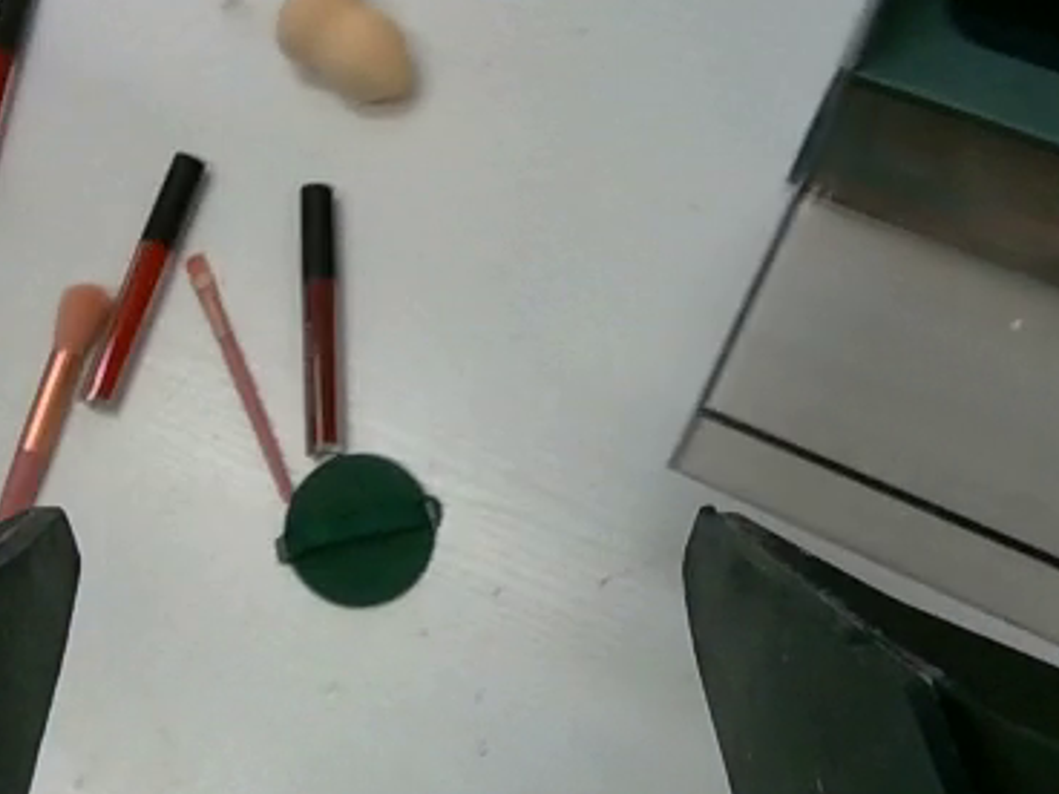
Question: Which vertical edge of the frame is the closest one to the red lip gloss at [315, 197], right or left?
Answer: Left

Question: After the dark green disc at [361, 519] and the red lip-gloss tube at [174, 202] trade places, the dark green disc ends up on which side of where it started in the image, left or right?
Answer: Left

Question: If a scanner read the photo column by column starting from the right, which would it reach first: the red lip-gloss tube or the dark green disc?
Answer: The dark green disc

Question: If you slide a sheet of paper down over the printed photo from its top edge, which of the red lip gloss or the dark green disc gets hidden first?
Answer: The red lip gloss

